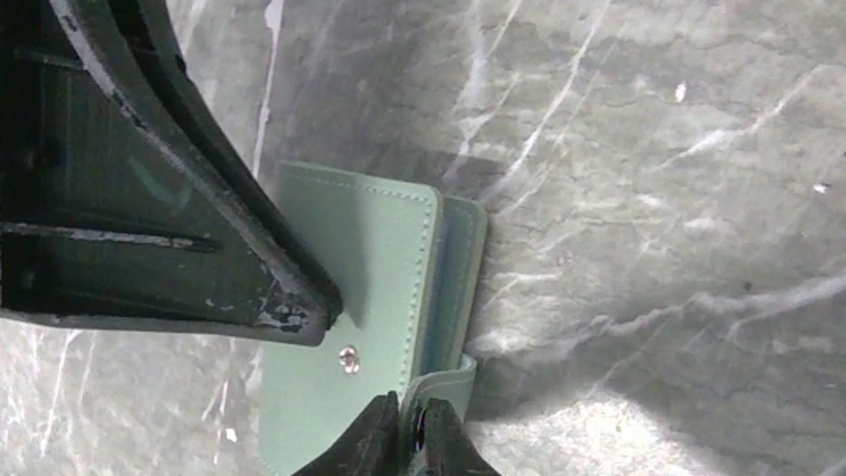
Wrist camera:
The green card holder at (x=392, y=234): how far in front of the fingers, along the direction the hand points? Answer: roughly 5.3 centimeters
